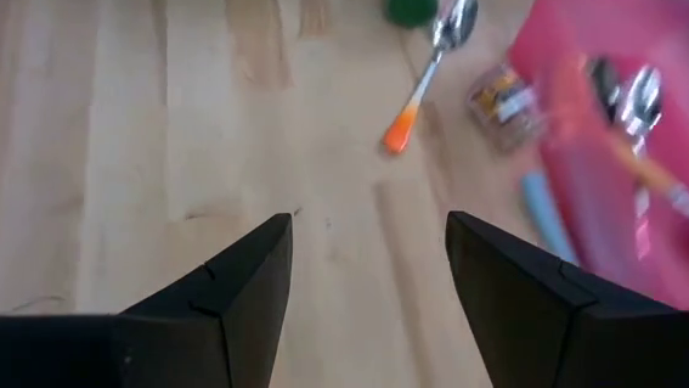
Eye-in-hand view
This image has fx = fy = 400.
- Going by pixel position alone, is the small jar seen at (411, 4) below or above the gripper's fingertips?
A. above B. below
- A
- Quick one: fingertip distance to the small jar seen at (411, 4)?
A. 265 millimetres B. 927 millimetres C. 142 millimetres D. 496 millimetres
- A
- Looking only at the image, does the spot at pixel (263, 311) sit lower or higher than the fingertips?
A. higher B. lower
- B
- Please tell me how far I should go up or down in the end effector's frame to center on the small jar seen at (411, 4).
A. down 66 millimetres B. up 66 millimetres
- B
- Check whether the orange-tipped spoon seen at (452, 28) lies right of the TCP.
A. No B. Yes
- B
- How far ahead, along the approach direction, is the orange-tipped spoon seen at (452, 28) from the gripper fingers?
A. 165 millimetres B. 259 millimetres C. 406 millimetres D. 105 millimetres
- B
